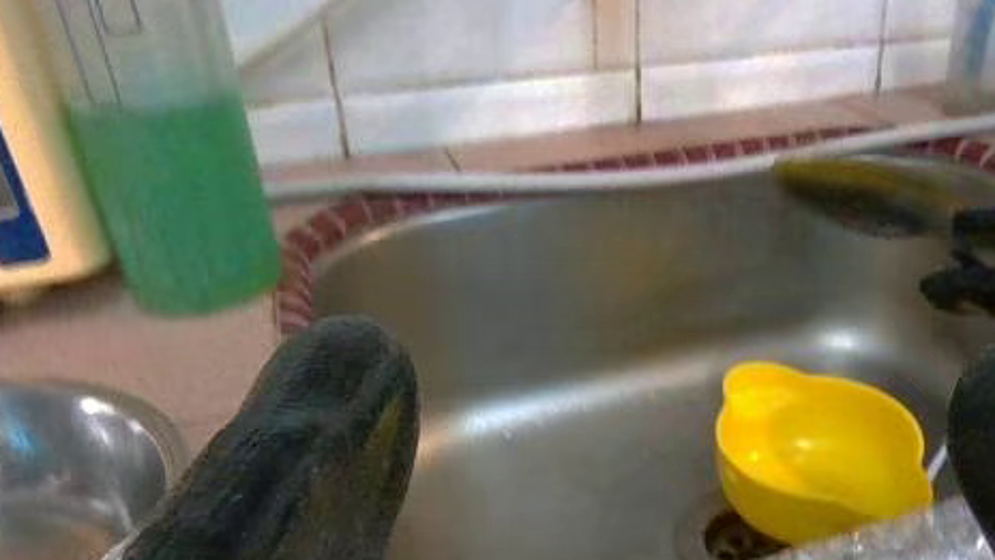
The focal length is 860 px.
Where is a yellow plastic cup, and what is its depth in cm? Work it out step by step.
Position in the image: (818, 451)
Edges: (718, 462), (923, 431)
Apparent span = sqrt((923 - 718)^2 + (462 - 431)^2) = 207 px
True span ≈ 10.9 cm
Distance from the camera = focal length * true span / apparent span = 860 * 10.9 / 207 = 45.3 cm
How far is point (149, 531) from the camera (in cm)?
6.5
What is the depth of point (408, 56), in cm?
51.1
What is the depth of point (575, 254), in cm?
50.7
